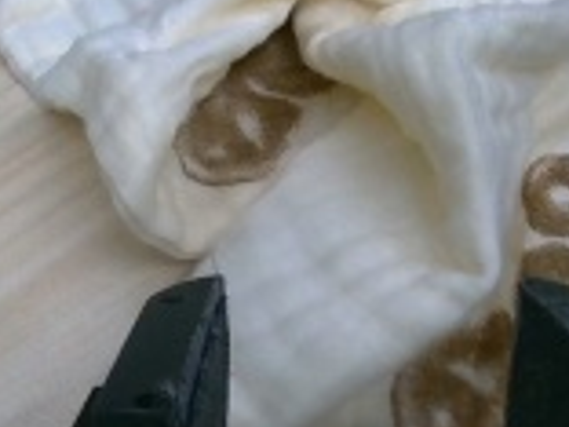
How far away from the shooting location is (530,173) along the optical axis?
147 mm

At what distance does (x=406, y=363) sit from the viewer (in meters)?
0.14

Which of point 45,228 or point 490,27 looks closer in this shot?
point 490,27

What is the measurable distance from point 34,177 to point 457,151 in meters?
0.09

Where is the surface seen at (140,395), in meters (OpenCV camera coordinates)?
(-0.013, 0.017, 0.073)

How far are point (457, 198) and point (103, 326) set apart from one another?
0.238ft

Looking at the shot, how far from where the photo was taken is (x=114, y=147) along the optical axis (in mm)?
159

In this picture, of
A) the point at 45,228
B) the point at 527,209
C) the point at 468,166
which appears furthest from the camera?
the point at 45,228

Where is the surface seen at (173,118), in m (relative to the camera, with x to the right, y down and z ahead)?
(-0.022, -0.019, 0.163)

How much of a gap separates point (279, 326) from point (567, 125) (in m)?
0.07

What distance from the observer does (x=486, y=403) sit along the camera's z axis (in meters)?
0.14

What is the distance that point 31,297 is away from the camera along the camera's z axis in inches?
6.14

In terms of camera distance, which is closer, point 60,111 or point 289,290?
point 289,290

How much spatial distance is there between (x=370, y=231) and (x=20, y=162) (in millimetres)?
80

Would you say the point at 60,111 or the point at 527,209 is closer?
the point at 527,209

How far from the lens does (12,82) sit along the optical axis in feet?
0.61

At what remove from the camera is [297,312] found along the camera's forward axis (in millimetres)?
135

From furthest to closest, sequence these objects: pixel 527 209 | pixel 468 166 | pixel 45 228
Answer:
pixel 45 228, pixel 527 209, pixel 468 166

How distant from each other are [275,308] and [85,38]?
74mm

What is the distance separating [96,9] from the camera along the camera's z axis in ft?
0.66

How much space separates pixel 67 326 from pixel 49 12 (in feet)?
0.28

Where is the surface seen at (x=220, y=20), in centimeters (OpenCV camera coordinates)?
(-1.3, -4.0, 17.1)

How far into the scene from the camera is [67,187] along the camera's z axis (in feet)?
0.56
